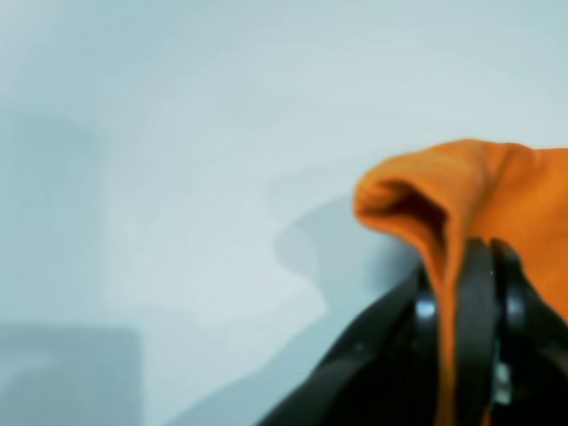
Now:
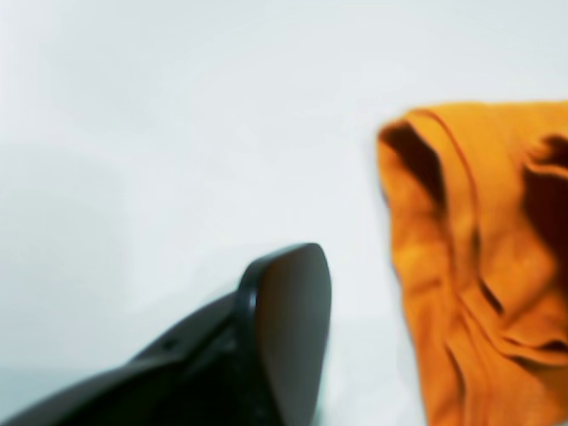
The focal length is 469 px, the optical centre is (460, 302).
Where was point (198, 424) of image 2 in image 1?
on the gripper
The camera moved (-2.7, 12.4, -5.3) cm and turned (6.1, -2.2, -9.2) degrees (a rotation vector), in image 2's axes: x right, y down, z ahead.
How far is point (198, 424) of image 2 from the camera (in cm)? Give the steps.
Same point in image 1: it moves with the camera, so can't triangulate
Estimated depth ≈ 7.2 cm
